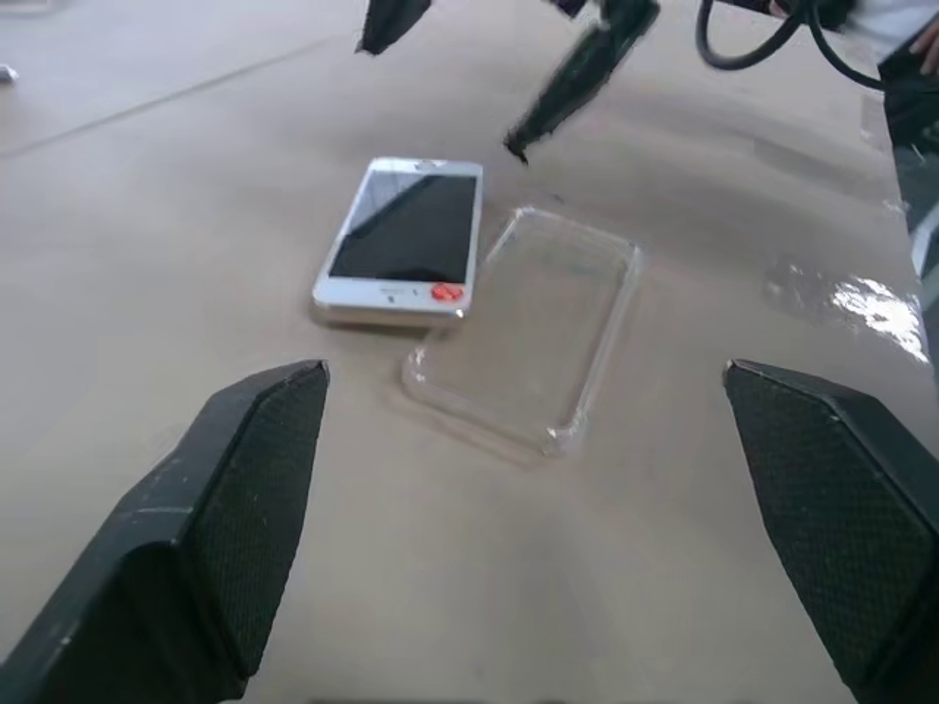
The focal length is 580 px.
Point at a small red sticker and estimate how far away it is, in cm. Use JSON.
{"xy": [445, 292], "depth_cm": 19.5}
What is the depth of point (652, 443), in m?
0.17
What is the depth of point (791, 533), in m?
0.08
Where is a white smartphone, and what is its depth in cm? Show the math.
Location: (399, 267)
Edge pixels: (337, 237), (478, 247)
Size in the image = sqrt((478 - 337)^2 + (247 - 237)^2) = 141 px
Physical size: about 5.2 cm
Distance from the camera = focal length * physical size / size in the image = 580 * 5.2 / 141 = 21.4 cm
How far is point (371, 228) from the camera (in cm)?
21.7
